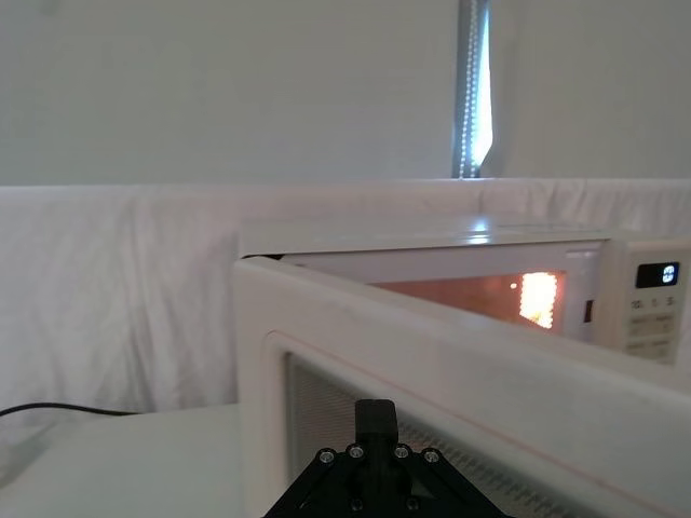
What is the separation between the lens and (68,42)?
70.0cm

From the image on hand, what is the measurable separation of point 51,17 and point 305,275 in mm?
735

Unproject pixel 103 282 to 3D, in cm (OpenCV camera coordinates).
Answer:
(-34.2, 3.3, 59.1)

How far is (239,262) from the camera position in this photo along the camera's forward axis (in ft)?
1.02

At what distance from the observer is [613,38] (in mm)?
926

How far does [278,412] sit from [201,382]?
41.4 centimetres

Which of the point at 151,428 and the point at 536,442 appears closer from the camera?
the point at 536,442

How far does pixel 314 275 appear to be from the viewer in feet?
0.87

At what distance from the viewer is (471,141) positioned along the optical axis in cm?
91.9

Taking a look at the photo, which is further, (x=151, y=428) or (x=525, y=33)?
(x=525, y=33)

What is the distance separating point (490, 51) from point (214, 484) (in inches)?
36.12

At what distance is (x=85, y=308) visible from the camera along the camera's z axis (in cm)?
59.1

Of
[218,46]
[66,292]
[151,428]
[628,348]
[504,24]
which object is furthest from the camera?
[504,24]

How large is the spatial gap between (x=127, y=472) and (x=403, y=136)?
73.6 centimetres

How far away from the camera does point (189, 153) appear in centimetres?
78.5

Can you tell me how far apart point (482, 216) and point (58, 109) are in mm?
717

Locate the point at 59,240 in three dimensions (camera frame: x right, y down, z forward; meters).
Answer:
(-0.389, -0.025, 0.570)

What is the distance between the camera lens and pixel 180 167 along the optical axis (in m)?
0.78

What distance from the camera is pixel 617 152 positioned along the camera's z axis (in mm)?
988

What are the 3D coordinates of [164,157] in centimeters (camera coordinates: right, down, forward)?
(-33.4, -18.5, 77.3)

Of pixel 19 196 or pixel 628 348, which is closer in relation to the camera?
pixel 628 348

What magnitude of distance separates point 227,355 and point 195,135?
1.340 ft

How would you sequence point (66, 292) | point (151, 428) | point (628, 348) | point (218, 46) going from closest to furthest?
point (628, 348)
point (151, 428)
point (66, 292)
point (218, 46)
